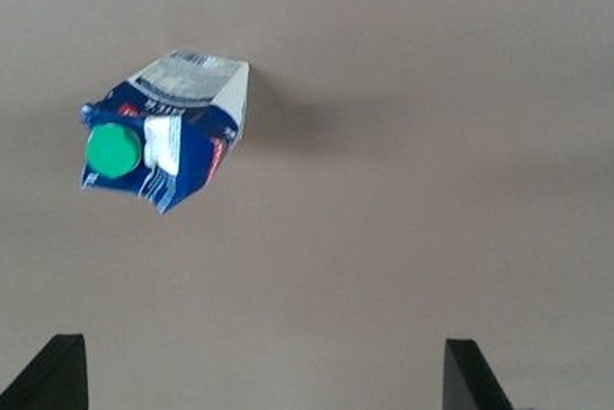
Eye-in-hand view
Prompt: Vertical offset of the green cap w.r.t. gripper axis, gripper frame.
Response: up: 0.9 inches

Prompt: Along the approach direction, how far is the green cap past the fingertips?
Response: roughly 8.6 inches

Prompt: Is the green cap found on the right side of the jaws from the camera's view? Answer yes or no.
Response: no

